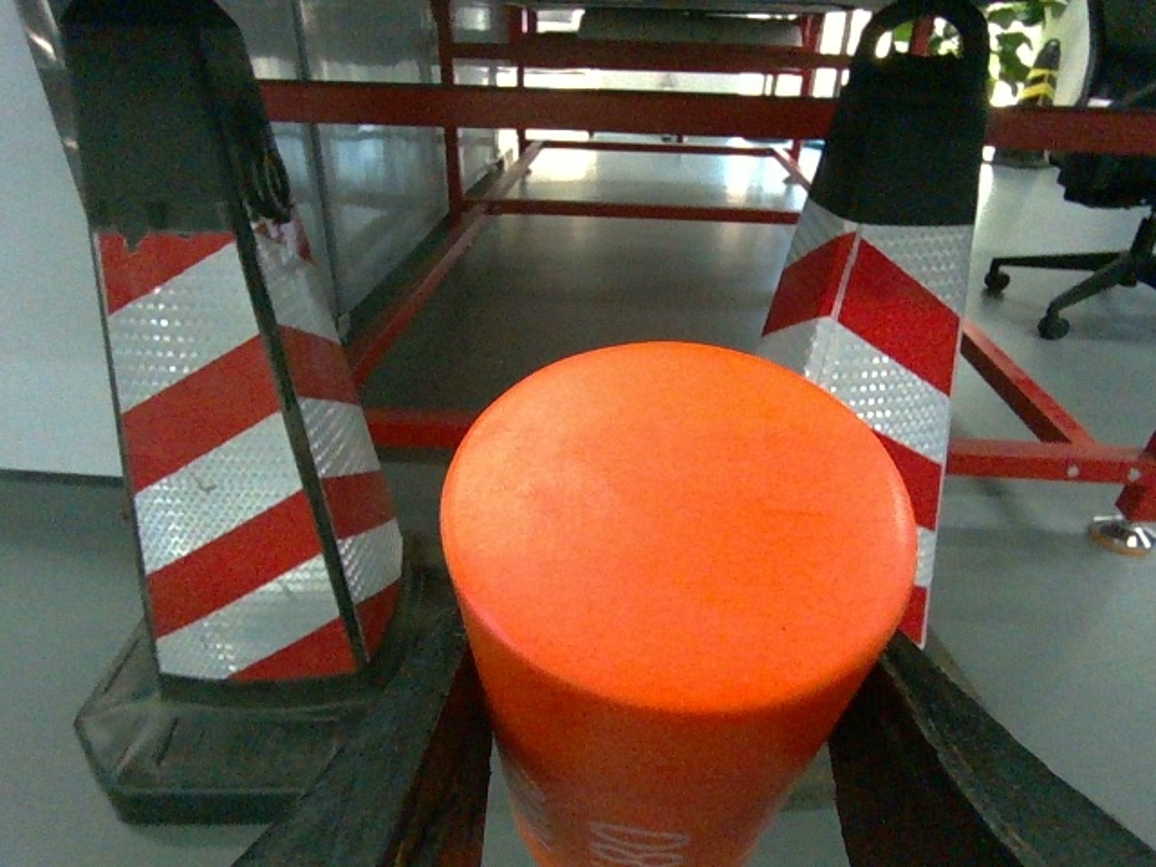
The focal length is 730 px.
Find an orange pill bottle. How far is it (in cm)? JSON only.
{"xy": [678, 524], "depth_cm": 6.5}
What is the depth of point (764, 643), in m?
0.061
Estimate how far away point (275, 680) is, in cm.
67.8
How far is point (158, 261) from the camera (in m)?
0.522
